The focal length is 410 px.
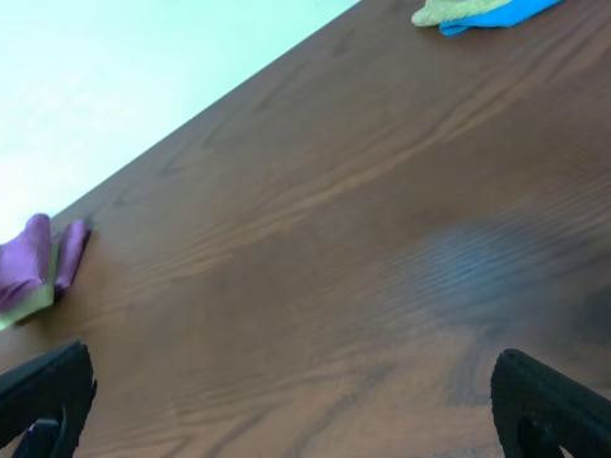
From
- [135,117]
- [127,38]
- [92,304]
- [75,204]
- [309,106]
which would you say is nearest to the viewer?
[309,106]

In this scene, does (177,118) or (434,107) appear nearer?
(434,107)

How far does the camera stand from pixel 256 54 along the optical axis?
2.214 feet

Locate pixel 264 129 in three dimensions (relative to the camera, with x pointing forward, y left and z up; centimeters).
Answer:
(57.4, 5.8, 13.9)

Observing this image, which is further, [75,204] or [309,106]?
[75,204]

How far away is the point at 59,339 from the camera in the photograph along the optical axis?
1.893ft

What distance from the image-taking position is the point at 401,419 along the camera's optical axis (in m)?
0.287

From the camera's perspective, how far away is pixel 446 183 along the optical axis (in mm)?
368

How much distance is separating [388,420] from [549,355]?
0.112m

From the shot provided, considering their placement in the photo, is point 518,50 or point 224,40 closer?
point 518,50

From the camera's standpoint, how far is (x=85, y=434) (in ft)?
1.459

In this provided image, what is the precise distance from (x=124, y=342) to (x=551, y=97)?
0.515m

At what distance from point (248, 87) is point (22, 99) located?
40.3 centimetres

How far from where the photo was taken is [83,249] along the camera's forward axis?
0.682 m

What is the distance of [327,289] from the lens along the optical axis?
0.375 meters

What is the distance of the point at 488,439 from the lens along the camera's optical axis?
0.835ft

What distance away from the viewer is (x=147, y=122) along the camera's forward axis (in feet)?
2.436

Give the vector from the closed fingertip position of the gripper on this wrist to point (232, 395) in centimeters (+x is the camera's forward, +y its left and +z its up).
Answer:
(27.5, 6.2, -11.5)

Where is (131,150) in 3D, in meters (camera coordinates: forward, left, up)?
(0.779, 0.335, 0.151)

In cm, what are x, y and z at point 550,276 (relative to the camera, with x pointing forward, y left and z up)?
(28.4, -16.5, -3.2)

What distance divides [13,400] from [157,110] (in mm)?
735

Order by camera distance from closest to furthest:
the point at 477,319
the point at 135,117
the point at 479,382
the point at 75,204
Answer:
the point at 479,382 < the point at 477,319 < the point at 135,117 < the point at 75,204

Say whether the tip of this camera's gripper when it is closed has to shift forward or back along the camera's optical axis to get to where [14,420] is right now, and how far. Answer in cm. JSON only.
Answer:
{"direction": "back", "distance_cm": 2.7}

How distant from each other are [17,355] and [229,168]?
1.456 ft

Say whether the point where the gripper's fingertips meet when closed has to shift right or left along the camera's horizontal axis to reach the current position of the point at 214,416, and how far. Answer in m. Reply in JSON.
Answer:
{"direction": "left", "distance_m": 0.078}

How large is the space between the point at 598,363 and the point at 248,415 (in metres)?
0.256

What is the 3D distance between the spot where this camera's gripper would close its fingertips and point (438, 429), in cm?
22.0
